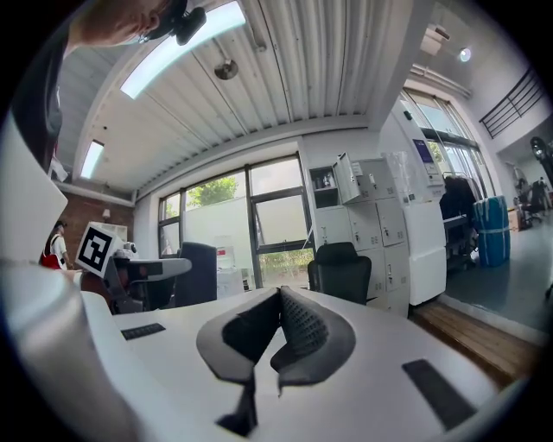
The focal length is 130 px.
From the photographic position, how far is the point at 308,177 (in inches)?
50.57

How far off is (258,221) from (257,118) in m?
1.648

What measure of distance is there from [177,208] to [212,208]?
1.123 m

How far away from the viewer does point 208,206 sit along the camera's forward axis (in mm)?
2412

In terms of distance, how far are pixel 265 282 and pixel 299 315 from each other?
2.181m

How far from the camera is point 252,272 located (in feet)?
6.717

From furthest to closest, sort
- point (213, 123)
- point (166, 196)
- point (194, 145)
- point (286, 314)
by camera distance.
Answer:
point (166, 196)
point (194, 145)
point (213, 123)
point (286, 314)

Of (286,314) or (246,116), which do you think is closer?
(286,314)

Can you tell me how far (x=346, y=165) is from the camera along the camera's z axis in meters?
1.046

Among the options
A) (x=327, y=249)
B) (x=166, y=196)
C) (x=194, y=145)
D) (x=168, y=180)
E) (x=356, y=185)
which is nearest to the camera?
(x=356, y=185)

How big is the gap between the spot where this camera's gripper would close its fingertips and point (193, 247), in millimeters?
176

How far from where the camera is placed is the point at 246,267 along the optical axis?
2.082 meters

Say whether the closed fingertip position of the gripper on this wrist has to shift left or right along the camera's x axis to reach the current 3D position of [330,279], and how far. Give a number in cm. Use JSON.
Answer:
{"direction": "right", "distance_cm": 45.7}

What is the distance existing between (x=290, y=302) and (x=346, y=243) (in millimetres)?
1099

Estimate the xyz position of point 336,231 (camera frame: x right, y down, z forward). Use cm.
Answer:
(54.9, 7.9, 116.3)

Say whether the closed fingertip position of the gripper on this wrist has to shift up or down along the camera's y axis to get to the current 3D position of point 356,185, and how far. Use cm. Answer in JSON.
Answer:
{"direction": "up", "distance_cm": 36.5}

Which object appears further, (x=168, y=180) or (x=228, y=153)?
(x=168, y=180)

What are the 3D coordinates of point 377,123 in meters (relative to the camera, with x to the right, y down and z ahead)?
(1.565, -1.586, 1.463)

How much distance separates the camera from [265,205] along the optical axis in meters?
2.199

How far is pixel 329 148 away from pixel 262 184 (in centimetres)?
126.0

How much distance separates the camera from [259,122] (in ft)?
5.679

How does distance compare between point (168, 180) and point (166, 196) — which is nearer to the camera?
point (168, 180)

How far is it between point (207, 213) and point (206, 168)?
2.837ft

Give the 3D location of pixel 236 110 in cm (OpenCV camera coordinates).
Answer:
(-58.3, -159.5, 145.5)

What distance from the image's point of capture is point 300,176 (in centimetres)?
211.4

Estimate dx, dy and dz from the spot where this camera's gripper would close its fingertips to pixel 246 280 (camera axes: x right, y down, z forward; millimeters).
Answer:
(-503, 892, 1907)

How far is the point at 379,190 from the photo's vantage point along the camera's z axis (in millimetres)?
1107
